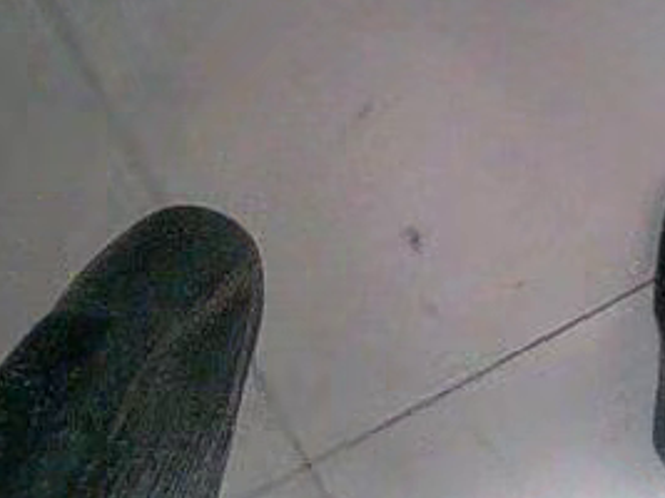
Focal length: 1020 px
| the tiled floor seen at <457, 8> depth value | 61.6 cm. |
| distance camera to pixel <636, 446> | 61.0 cm. |
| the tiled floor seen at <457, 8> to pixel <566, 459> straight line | 28.7 cm. |
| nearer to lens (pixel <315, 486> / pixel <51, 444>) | Pixel <51, 444>. |
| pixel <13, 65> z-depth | 71.0 cm. |
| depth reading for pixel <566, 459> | 62.3 cm. |
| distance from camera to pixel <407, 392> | 64.8 cm. |
